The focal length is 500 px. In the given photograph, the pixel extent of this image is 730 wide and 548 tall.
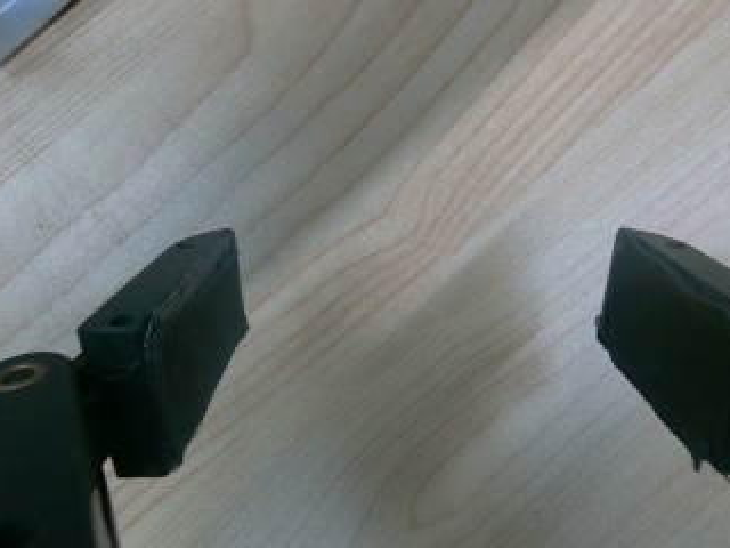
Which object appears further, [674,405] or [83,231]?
[83,231]

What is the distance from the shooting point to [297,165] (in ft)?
0.41

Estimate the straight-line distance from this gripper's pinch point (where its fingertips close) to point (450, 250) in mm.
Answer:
21

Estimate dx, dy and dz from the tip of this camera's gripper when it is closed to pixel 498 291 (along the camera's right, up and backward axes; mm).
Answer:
(23, -9, -16)

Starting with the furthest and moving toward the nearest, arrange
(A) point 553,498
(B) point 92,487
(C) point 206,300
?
(A) point 553,498 > (C) point 206,300 > (B) point 92,487

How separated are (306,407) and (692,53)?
136 millimetres

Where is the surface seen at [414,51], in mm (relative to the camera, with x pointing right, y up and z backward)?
(13, 57, -126)

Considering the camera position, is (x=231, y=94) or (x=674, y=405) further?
(x=231, y=94)

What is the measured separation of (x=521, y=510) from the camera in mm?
122

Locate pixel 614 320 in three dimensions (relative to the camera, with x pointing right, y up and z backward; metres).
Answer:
(0.041, -0.008, -0.078)

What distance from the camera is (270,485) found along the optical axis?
0.12 m

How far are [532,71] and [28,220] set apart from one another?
0.436 feet

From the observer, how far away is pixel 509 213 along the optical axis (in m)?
0.12

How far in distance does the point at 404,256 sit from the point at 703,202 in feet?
0.26

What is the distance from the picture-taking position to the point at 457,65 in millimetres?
126

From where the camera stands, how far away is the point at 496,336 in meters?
0.12

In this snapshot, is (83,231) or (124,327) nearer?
(124,327)

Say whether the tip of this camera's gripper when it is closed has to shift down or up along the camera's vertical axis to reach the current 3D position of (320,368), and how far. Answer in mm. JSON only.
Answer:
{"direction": "down", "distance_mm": 28}

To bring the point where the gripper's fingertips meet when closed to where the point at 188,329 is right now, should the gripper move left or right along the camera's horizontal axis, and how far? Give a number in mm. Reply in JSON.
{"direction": "left", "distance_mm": 39}

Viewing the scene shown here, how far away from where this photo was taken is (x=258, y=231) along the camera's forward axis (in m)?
0.12

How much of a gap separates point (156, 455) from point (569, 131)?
117 mm

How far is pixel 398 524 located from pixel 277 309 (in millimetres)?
61

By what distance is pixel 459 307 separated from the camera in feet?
0.41

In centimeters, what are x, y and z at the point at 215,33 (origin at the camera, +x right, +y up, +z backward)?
(-3.8, 6.1, -12.8)

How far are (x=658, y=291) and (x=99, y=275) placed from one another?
0.12 meters

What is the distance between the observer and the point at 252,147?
0.414 feet

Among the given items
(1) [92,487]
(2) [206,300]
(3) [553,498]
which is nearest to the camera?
(1) [92,487]
